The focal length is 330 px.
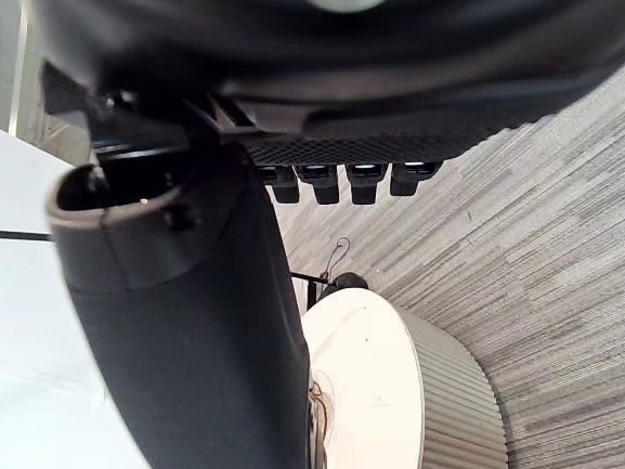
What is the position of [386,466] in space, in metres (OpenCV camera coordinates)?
(0.113, 0.354, 0.482)

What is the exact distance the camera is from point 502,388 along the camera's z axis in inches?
23.08

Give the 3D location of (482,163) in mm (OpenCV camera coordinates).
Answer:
(467, -195, 879)

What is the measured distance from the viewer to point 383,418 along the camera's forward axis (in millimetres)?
529

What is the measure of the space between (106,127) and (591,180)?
82.4cm

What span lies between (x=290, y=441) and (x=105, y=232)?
58 millimetres

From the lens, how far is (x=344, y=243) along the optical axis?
131.4cm

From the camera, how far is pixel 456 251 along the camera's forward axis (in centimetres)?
81.7

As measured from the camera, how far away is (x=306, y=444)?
7.9 cm

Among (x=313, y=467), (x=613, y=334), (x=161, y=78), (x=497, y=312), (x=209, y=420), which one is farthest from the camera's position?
(x=497, y=312)

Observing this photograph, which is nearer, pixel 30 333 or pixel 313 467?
pixel 313 467

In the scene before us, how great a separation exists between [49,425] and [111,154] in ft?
3.356

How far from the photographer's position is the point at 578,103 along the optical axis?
2.347ft

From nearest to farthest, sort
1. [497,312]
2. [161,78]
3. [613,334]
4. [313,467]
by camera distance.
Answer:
1. [161,78]
2. [313,467]
3. [613,334]
4. [497,312]

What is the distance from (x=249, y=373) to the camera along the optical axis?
0.061 metres

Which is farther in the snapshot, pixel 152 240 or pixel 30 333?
pixel 30 333

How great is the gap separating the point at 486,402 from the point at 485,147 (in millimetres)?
655

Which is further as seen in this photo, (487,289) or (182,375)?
(487,289)

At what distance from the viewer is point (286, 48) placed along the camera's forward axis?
0.040 metres

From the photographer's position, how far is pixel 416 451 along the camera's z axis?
1.518 feet

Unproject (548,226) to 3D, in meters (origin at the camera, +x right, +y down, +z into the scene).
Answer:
(0.491, -0.016, 0.655)

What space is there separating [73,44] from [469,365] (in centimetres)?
73.9

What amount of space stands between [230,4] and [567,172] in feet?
2.779
